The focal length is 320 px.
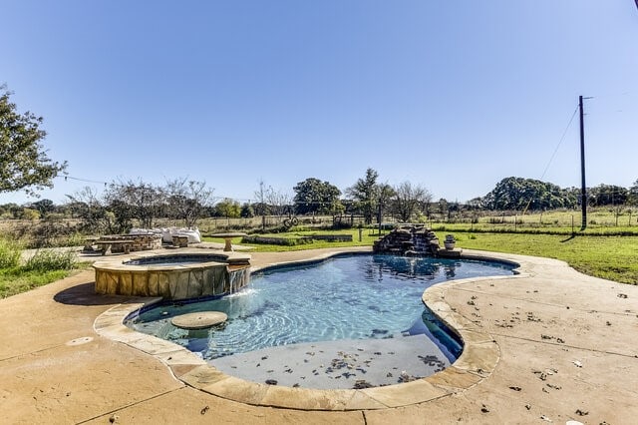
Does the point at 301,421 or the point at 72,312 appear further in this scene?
the point at 72,312

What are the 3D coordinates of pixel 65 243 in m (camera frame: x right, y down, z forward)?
(-11.65, 1.44, 14.89)

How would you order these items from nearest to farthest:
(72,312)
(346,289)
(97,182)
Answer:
(72,312)
(346,289)
(97,182)

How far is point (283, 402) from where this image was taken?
2564 millimetres

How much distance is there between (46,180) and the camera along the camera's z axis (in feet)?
40.2

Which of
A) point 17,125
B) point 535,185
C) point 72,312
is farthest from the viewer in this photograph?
point 535,185

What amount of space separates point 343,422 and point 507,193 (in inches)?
2771

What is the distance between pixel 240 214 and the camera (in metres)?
39.6

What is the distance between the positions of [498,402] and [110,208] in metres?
22.0

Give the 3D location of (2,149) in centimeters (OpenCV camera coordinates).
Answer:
(-1015, -203, 1040)

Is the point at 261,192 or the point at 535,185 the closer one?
the point at 261,192

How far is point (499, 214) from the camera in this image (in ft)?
125

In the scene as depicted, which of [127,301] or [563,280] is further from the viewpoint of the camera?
[563,280]

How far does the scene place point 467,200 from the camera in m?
61.5

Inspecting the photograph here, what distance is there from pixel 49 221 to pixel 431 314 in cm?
2104

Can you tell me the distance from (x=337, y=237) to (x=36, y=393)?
15328mm

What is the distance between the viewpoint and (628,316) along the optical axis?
4672mm

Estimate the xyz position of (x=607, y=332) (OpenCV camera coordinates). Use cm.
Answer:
(363, 151, 407)

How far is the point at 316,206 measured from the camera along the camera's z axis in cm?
4253

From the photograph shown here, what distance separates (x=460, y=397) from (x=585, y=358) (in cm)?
177

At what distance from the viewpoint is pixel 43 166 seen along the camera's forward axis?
1198 centimetres

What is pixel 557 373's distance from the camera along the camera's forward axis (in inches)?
120

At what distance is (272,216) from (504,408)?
26654 millimetres
